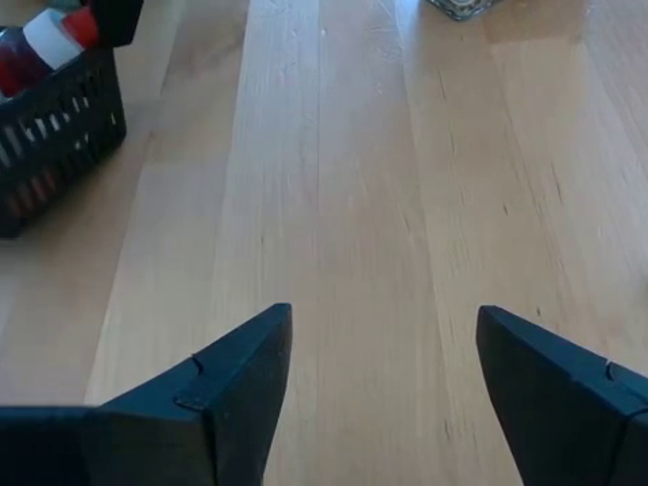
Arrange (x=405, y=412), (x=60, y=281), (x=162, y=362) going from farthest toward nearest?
(x=60, y=281), (x=162, y=362), (x=405, y=412)

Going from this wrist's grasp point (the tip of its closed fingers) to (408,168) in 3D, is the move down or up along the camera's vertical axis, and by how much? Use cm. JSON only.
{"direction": "up", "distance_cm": 5.5}

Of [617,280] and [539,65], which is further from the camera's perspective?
[539,65]

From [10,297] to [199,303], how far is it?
0.093 m

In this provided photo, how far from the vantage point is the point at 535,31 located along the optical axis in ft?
0.764

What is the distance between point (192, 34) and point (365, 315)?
22.1cm

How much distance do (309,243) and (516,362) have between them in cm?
11.9

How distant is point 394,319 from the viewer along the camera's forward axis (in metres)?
0.168

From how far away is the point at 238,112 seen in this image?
0.240m

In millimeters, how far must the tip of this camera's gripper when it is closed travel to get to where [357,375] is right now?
59

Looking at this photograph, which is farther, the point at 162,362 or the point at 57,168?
the point at 57,168

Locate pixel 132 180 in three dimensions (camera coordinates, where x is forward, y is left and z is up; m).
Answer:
(0.228, 0.098, 0.032)

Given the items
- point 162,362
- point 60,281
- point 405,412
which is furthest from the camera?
point 60,281

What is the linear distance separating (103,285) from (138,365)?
4.4cm

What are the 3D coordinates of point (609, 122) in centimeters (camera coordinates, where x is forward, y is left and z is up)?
(19.6, -13.2, 5.6)

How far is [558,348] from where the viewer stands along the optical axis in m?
0.077

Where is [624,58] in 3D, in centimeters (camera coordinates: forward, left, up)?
(21.3, -15.2, 9.3)

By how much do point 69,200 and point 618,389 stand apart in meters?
0.245

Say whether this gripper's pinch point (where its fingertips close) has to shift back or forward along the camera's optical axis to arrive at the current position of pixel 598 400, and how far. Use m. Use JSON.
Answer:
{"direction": "back", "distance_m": 0.048}

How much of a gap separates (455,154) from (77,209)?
0.189m

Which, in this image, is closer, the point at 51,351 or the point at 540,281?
the point at 540,281

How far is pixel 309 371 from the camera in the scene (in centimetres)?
16.4

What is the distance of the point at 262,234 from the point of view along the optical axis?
0.198 metres

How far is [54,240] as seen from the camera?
218 millimetres

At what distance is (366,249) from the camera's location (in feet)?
0.608

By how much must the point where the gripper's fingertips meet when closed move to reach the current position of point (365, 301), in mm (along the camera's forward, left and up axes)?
(65, -2, -3)

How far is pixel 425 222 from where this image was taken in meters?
0.187
